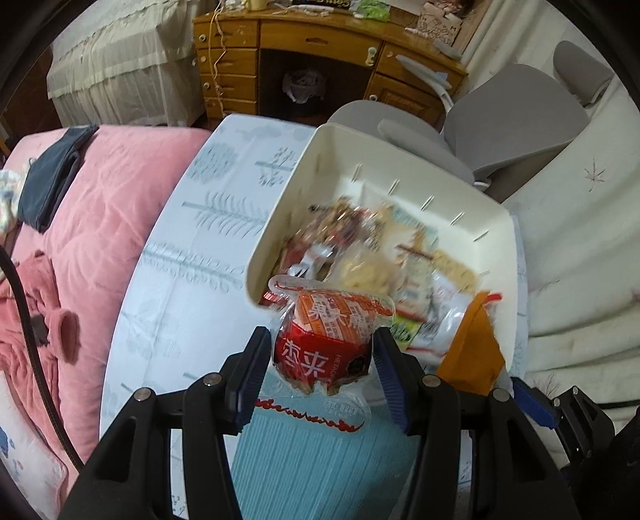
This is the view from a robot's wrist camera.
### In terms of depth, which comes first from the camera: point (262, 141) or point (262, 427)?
I'd say point (262, 427).

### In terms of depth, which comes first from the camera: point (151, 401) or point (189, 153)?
I'd say point (151, 401).

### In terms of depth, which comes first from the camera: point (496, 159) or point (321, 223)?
I'd say point (321, 223).

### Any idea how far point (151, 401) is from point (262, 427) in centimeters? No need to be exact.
Estimated: 22 cm.

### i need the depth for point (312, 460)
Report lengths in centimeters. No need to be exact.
Approximately 23 cm.

